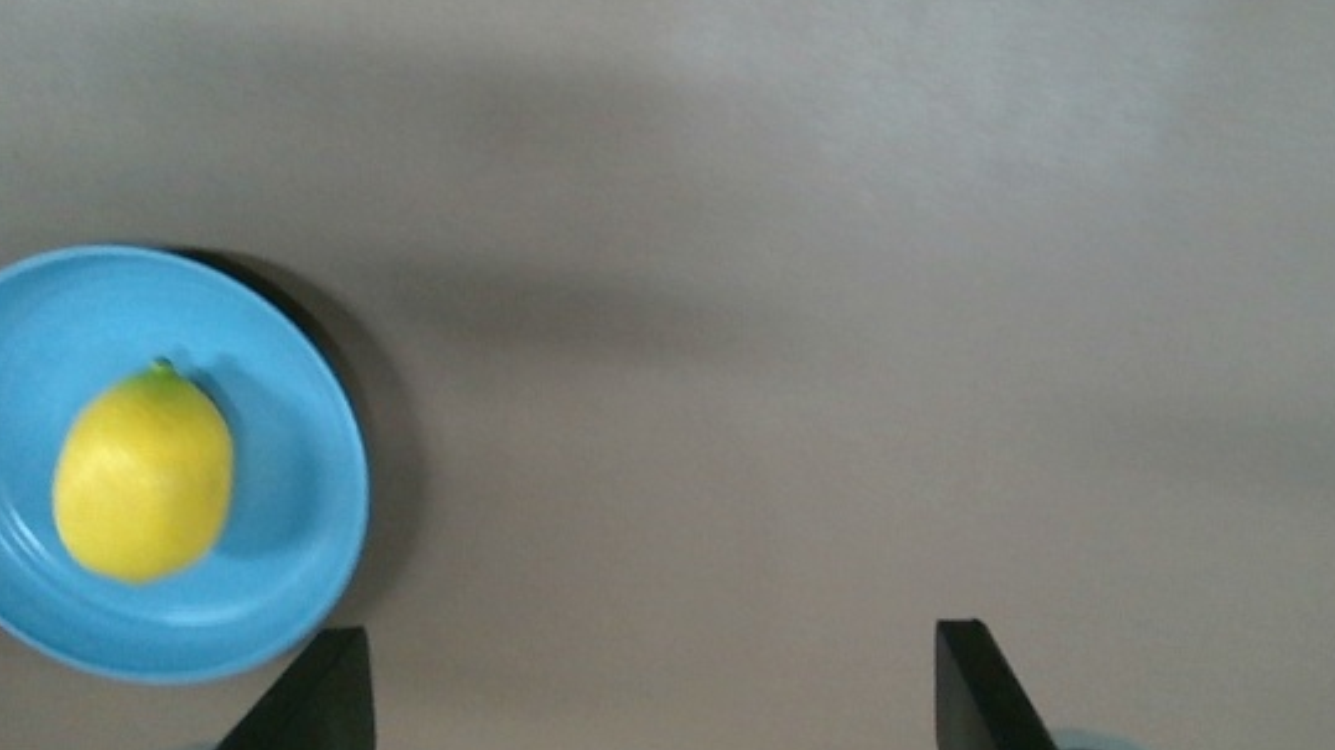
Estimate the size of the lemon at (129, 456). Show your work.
True size ~ 7.7 cm
Edges: (98, 396), (187, 565)
Apparent size = sqrt((187 - 98)**2 + (565 - 396)**2) = 191 px
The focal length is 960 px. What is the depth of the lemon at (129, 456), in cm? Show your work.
Distance = focal length * true size / apparent size = 960 * 7.7 / 191 = 38.7 cm
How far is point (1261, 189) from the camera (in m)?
0.401
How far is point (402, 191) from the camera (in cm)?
40.8
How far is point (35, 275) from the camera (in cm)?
39.2
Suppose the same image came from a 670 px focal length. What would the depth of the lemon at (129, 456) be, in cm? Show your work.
Distance = focal length * true size / apparent size = 670 * 7.7 / 191 = 27.0 cm
